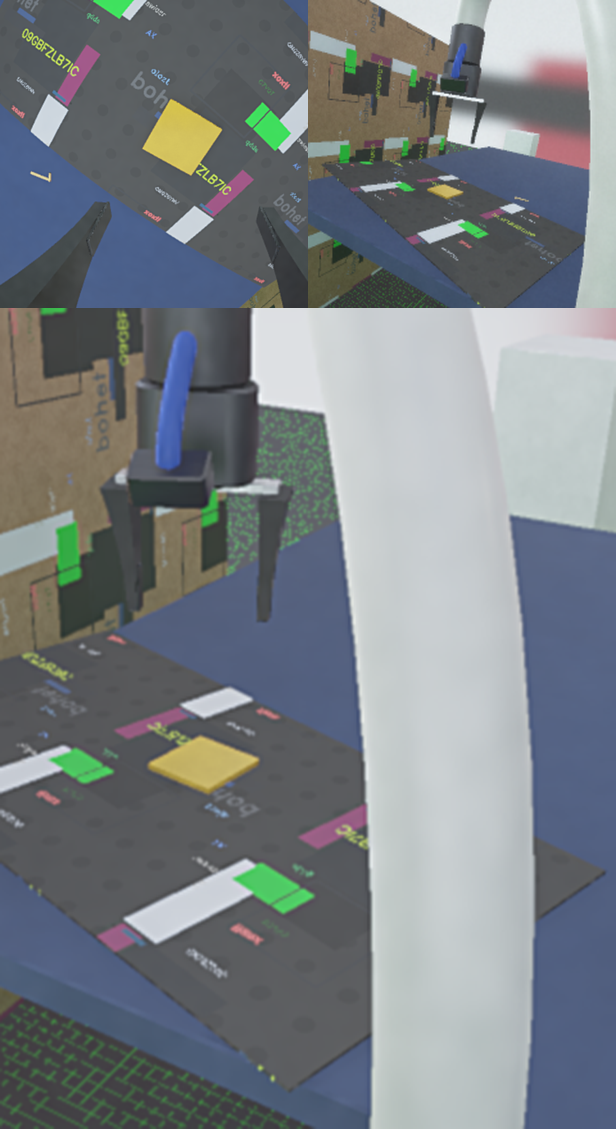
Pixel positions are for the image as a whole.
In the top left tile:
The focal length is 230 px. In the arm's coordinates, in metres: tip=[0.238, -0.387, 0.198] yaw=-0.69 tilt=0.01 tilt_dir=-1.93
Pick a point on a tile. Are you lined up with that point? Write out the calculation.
Tile: at (181, 137)
Where the gripper would land: (185, 145)
Offset right in the image ~ -0.004 m
Offset up in the image ~ 0.008 m
Image right, in the arm's axes = (cos(yaw), sin(yaw)) = (cos(-0.69), sin(-0.69)) = (0.771, -0.637)
Image up, in the arm's axes = (-sin(yaw), cos(yaw)) = (0.637, 0.771)
Move = offset right * image right + offset up * image up = -0.004 * (0.771, -0.637) + 0.008 * (0.637, 0.771) = (0.002, 0.009) m
New position = tip + move = (0.238, -0.387) + (0.002, 0.009) = (0.240, -0.378) m
Distance to move = sqrt(0.002**2 + 0.009**2) = 0.009 m
Lined up (within 0.02 m)? 0.009 < 0.02, so yes
